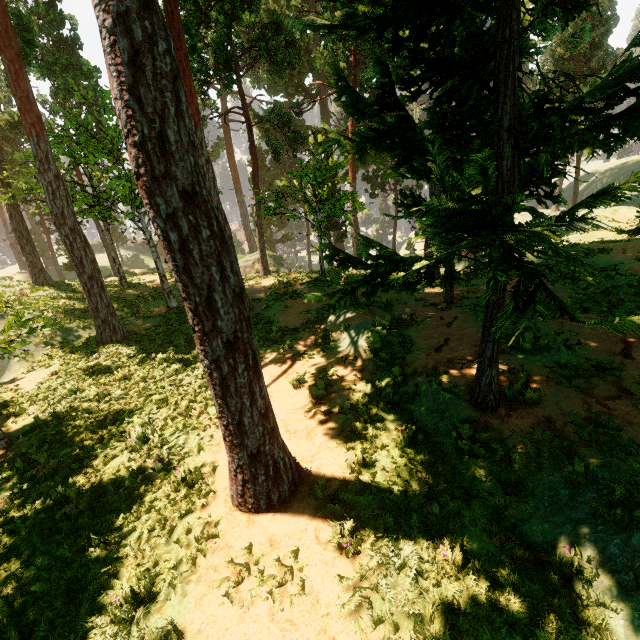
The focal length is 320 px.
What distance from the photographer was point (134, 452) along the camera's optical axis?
322 inches

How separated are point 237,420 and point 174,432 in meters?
4.49

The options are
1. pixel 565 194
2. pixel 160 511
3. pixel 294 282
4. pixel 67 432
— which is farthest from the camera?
pixel 565 194

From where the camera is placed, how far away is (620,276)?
12617mm

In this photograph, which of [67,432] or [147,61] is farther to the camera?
[67,432]

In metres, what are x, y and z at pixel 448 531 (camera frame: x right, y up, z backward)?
(2.01, -3.32, -5.02)

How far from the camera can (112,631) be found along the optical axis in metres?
4.51

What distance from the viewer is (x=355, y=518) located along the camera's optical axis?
5445 mm

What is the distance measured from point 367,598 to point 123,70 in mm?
7273

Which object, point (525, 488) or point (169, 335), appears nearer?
point (525, 488)

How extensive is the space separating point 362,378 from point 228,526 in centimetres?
506

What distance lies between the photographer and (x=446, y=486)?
5691mm

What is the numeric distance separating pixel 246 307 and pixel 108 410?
27.2 feet

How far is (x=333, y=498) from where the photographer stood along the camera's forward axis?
5789mm

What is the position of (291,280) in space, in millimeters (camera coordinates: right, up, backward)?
(-1957, 2712, -21969)

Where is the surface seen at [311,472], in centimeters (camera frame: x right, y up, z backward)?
(-17, -312, -655)

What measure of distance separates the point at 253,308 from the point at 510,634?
15884 mm

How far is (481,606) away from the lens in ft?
13.4

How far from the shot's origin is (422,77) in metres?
5.79

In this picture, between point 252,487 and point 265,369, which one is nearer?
point 252,487

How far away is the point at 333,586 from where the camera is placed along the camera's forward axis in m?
4.54

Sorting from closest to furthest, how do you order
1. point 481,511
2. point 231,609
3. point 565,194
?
point 231,609
point 481,511
point 565,194

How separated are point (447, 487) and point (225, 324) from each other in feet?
15.7
